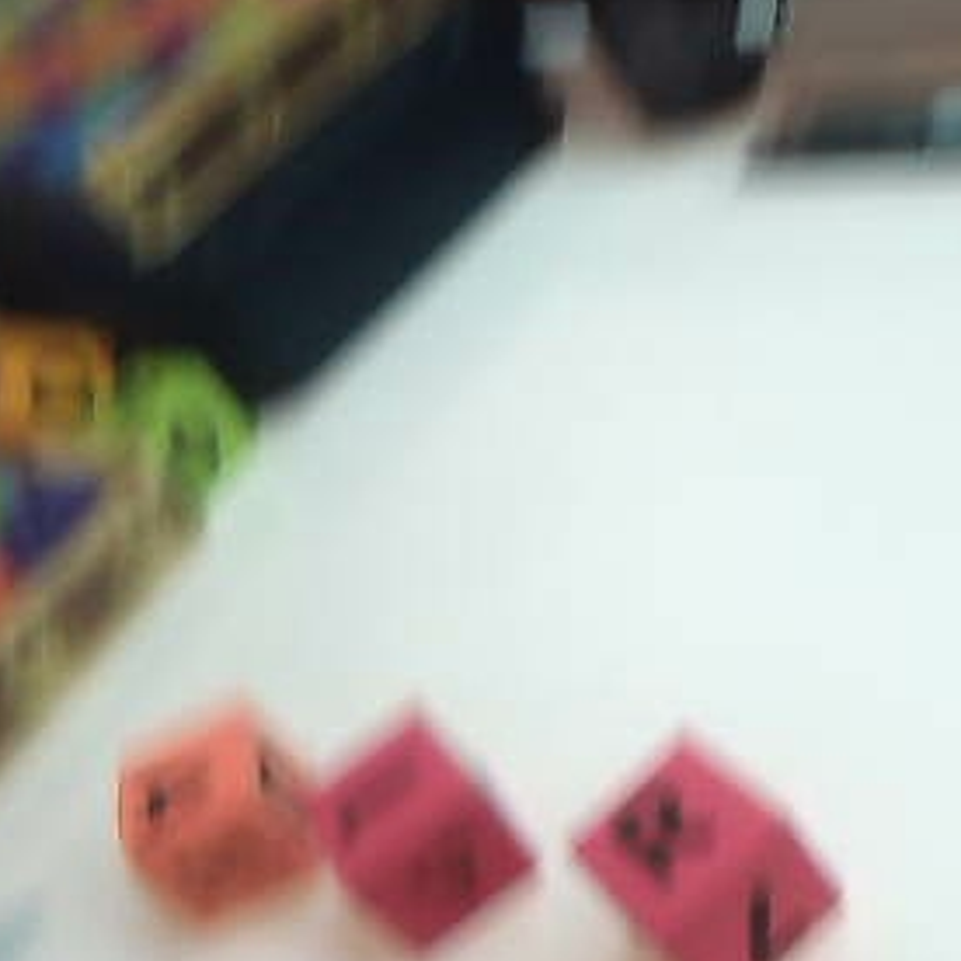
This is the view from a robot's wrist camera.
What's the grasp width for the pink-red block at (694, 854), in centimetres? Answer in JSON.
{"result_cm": 6.4}
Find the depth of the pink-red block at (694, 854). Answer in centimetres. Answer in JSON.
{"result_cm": 43.7}
